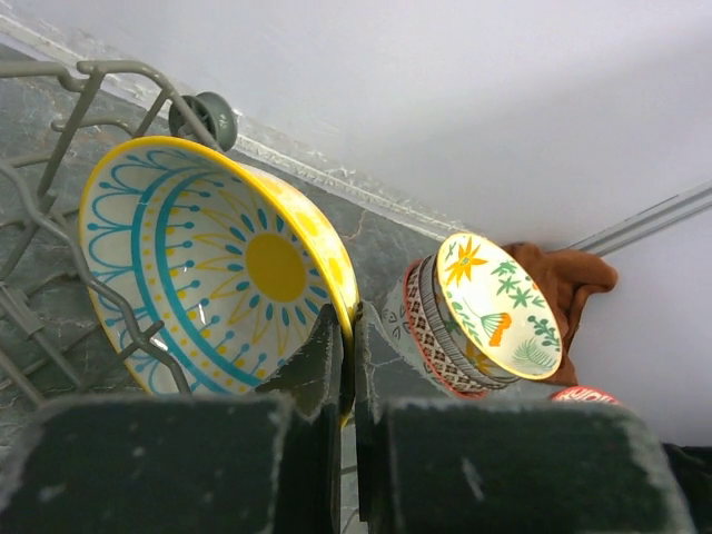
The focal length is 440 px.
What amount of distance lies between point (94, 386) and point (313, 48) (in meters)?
0.237

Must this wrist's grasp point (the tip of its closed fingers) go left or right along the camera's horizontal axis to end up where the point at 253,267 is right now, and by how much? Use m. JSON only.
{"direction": "left", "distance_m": 0.043}

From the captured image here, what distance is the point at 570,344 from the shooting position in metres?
0.714

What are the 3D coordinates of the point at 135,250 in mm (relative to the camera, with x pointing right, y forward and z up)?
(-91, 179, 7)

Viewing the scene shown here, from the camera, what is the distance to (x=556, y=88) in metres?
0.365

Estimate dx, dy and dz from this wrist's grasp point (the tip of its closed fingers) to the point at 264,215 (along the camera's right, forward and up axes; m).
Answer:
(-0.035, 0.024, 0.038)

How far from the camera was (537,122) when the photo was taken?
1.311 feet

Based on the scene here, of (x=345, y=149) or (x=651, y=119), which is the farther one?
(x=651, y=119)

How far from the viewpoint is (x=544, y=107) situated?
38.3 cm

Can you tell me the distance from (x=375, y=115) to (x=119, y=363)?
0.255 m

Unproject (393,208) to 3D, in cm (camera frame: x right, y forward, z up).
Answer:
(4.0, 46.5, 6.4)

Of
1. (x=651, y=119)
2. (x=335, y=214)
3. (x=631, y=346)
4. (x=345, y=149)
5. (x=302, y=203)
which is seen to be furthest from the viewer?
(x=631, y=346)

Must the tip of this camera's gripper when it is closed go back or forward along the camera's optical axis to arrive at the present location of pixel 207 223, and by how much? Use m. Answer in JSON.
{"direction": "forward", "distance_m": 0.035}

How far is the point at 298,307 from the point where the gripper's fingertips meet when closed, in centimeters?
4.4

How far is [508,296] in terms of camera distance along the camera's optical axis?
0.364 meters

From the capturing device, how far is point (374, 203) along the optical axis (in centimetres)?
44.7

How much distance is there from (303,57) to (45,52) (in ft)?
0.500

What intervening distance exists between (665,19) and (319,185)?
11.80 inches

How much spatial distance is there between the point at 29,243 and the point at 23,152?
5.5 cm

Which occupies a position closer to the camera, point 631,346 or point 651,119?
point 651,119

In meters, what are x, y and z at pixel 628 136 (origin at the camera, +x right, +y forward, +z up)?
(0.287, 0.454, 0.139)

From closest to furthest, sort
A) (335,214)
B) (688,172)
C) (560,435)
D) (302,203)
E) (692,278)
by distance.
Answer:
(560,435) → (302,203) → (335,214) → (688,172) → (692,278)

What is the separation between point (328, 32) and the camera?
27.9cm

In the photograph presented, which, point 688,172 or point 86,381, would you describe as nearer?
point 86,381

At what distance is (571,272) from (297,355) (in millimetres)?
655

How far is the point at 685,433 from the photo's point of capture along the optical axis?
58.8cm

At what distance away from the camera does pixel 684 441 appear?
586 millimetres
